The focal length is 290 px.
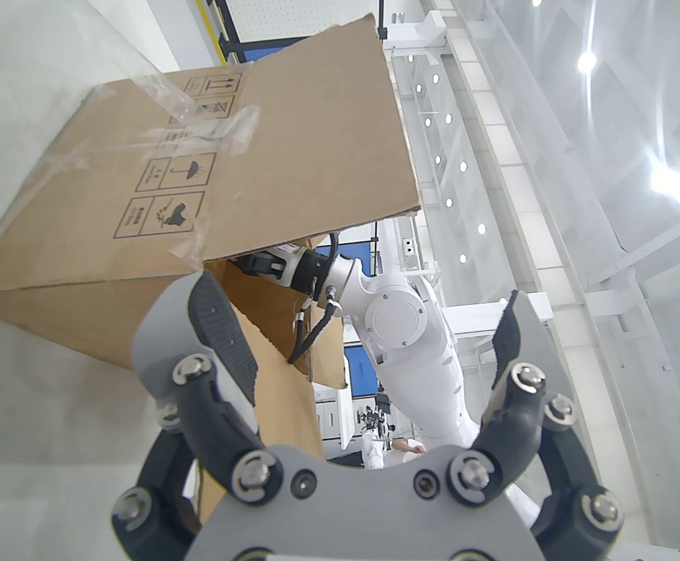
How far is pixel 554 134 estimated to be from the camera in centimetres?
609.9

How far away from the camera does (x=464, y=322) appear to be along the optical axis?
6.535 metres

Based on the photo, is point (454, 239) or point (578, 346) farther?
point (454, 239)

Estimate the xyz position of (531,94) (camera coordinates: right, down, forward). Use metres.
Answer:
(4.634, -4.555, 6.452)

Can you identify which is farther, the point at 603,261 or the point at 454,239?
the point at 454,239

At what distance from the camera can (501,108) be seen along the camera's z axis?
723.4 cm

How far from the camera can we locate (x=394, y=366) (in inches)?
13.94

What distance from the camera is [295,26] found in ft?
6.358

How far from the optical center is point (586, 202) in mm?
5626

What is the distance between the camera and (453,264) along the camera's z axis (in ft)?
26.867

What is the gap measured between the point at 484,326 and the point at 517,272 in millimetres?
1722

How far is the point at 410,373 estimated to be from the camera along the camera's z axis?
0.350 m

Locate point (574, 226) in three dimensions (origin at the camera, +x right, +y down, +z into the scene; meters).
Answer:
(5.243, -1.215, 5.963)

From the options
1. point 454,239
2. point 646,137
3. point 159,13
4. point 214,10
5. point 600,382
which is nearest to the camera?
point 159,13

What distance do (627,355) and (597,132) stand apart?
15.436 feet

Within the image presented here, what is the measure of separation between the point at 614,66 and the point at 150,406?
8.096 meters

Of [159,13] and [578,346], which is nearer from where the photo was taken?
[159,13]

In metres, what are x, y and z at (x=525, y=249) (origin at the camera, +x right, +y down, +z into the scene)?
(4.370, -0.728, 6.471)

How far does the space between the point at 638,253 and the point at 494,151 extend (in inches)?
155.28

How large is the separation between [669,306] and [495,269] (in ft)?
11.400

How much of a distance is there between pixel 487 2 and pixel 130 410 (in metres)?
11.283

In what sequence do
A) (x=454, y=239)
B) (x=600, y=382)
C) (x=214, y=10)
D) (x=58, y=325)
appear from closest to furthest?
(x=58, y=325) → (x=214, y=10) → (x=600, y=382) → (x=454, y=239)

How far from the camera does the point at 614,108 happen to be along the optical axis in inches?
187.89
